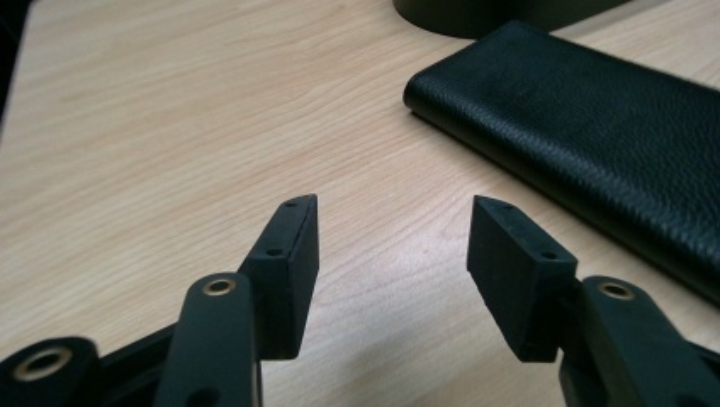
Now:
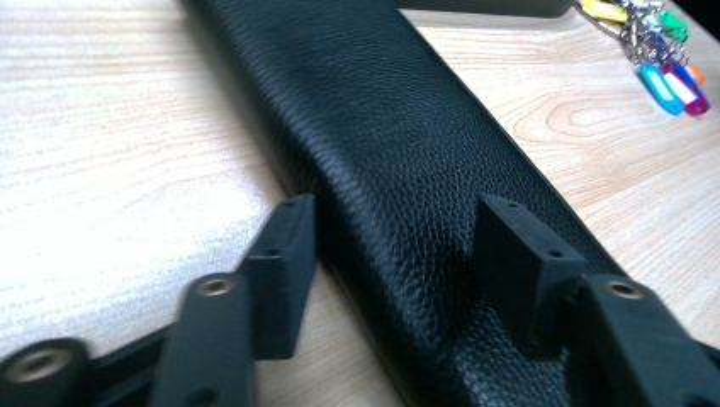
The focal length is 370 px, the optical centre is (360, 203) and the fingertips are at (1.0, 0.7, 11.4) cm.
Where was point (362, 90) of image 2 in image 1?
[573, 107]
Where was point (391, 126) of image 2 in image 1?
[609, 123]
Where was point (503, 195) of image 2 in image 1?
out of view
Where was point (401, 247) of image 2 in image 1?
[677, 202]
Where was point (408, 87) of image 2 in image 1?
[602, 89]
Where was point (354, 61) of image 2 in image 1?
[552, 90]
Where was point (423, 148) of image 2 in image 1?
[645, 127]
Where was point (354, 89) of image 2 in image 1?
[566, 109]
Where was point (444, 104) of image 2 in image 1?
[639, 89]
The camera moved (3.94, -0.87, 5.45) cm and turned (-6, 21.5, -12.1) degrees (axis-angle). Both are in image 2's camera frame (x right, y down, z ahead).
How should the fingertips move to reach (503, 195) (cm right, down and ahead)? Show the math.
In image 1: out of view, so can't triangulate
Depth by eye ~ 11.3 cm
Right of the camera = (x - centre x) * depth / focal length = (503 - 360) * 11.3 / 370 = 4.4 cm
Down from the camera = (y - centre y) * depth / focal length = (195 - 203) * 11.3 / 370 = -0.2 cm
Offset = (right, down, depth) - fingertips = (4.4, -0.2, 11.3) - (1.0, 0.7, 11.4) = (3.4, -0.9, -0.1) cm
Would the fingertips close on that exact spot? maybe
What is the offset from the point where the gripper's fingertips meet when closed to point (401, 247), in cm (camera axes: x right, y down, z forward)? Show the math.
In image 1: (677, 202)
Lens distortion: small
Without the rotation = (677, 202) rotated by (6, -21.5, 12.1) degrees = (487, 208)
Disparity in x = 487 - 401 = 86 px
Pixels from centre = 487 - 360 = 127 px
Depth = (focal length * move right - pixels from centre * move ahead) / disparity = (370 * 3.94 - 127 * 5.45) / 86 = (1457.8 - 692.15) / 86 = 765.65 / 86 = 8.9 cm
Right of the camera = (x - centre x) * depth / focal length = (401 - 360) * 8.9 / 370 = 1.0 cm
Down from the camera = (y - centre y) * depth / focal length = (247 - 203) * 8.9 / 370 = 1.1 cm
Offset = (right, down, depth) - fingertips = (1.0, 1.1, 8.9) - (1.0, 0.7, 11.4) = (0.0, 0.4, -2.5) cm
Would the fingertips close on that exact spot? yes
